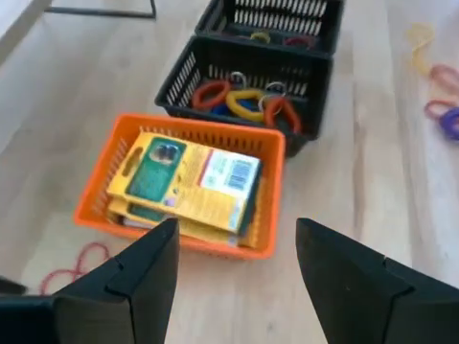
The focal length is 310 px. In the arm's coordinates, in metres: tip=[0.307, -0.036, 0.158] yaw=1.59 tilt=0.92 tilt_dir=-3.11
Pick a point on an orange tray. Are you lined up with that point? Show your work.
Orange tray: pixel (255, 142)
Going straight down, the gripper lands at: (224, 310)
Error right in the picture ≈ 0.029 m
Error up in the picture ≈ 0.127 m
Picture right, in the arm's axes = (cos(yaw), sin(yaw)) = (cos(1.59), sin(1.59)) = (-0.019, 1.000)
Picture up, in the arm's axes = (-sin(yaw), cos(yaw)) = (-1.000, -0.019)
Move = error right × picture right + error up × picture up = 0.029 × (-0.019, 1.000) + 0.127 × (-1.000, -0.019) = (-0.128, 0.027) m
Target = tip + move = (0.307, -0.036) + (-0.128, 0.027) = (0.179, -0.009) m
Length of the move = √((-0.128)² + 0.027²) = 0.131 m
Lined up (within 0.02 m)? 0.131 ≥ 0.02, so no
